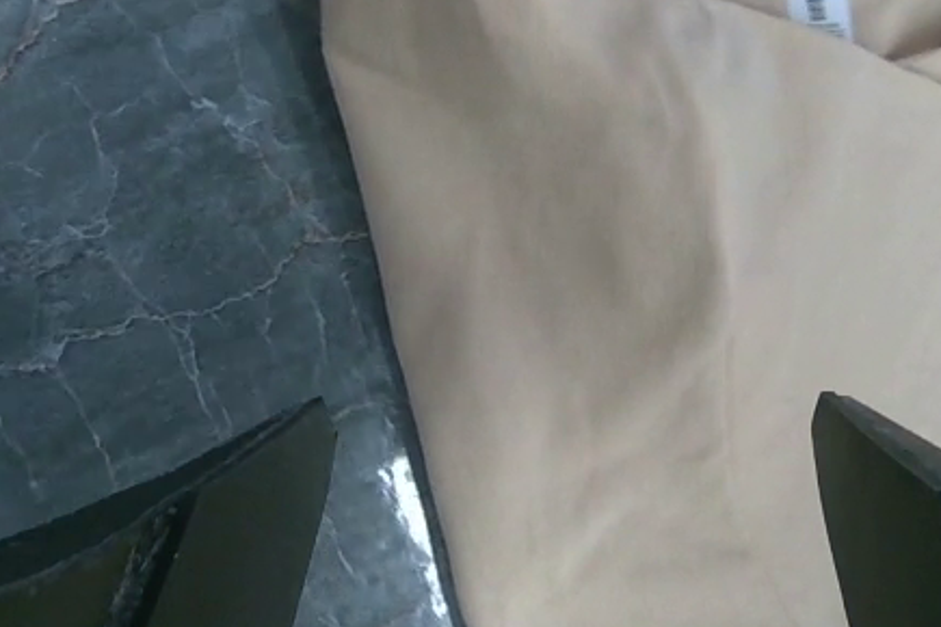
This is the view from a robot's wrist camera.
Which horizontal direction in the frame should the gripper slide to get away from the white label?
left

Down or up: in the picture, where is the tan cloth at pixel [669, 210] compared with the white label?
down

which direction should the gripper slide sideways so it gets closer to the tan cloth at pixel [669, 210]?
right

